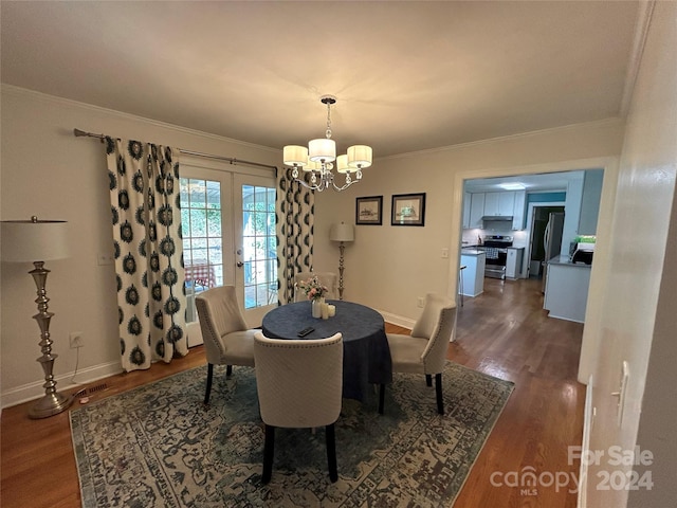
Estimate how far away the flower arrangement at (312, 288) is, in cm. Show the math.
Endpoints: (307, 279), (323, 298)
True size: about 21.5 cm
Size in the image = sqrt((323 - 307)^2 + (298 - 279)^2) = 25 px
Focal length: about 280 px
Depth = focal length * true size / size in the image = 280 * 21.5 / 25 = 240.8 cm
